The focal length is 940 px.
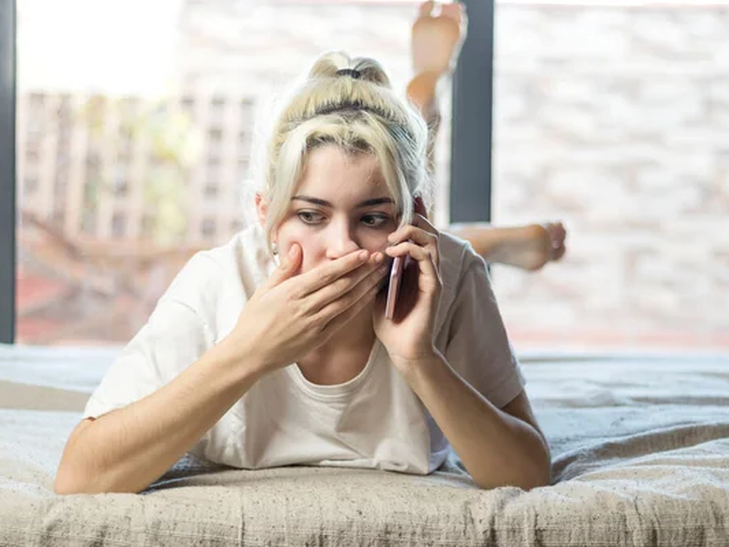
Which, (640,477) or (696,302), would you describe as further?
(696,302)

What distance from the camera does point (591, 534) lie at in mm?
1057

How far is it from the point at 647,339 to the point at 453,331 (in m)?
4.40

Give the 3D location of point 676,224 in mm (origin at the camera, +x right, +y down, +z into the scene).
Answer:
(1831, -285, 5516)

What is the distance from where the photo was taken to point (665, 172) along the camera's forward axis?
548 centimetres

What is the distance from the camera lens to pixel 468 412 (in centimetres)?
116

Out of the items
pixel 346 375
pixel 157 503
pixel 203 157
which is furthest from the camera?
pixel 203 157

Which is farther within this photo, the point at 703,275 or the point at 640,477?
the point at 703,275

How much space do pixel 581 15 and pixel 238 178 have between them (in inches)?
87.4

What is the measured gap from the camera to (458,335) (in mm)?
1308

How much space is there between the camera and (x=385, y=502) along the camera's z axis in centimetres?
108

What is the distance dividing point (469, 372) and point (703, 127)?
4667 mm

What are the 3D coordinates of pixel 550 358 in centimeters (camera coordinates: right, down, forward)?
(42, 19, 213)

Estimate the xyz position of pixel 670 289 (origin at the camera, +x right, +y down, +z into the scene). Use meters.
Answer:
(1.80, 0.09, 5.52)

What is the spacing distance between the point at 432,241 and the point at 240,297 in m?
0.27

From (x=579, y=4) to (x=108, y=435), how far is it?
16.1 feet

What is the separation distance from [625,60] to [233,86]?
2.28 meters

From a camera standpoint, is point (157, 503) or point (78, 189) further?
point (78, 189)

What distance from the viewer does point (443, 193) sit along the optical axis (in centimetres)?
578

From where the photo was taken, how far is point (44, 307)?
5.25 m

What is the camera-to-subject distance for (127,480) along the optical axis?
1112mm

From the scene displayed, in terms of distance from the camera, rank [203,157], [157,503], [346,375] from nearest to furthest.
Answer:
[157,503] → [346,375] → [203,157]

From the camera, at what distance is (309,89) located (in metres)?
1.22
